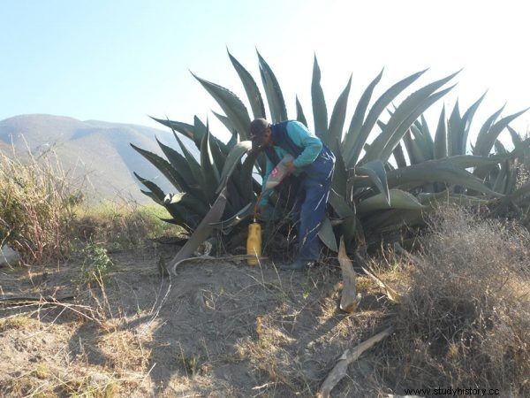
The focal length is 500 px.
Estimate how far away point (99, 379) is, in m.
2.46
